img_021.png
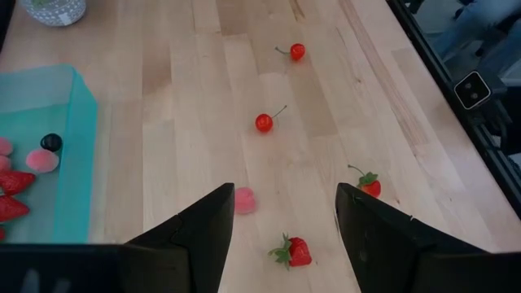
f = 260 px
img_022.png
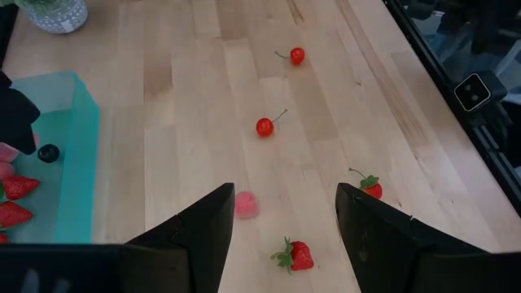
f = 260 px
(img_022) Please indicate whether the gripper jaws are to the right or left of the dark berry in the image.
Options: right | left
right
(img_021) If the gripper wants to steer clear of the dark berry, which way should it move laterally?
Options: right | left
right
